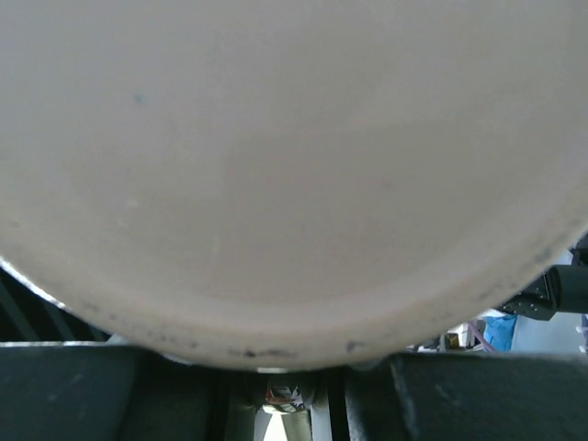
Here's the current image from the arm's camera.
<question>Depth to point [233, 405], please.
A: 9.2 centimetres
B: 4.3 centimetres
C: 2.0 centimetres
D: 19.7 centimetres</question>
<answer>B</answer>
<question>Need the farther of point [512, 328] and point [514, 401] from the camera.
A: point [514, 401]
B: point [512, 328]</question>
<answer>B</answer>
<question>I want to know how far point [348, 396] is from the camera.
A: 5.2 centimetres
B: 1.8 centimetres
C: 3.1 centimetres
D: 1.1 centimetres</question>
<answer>C</answer>
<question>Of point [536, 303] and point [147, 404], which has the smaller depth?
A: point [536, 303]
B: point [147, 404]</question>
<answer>B</answer>
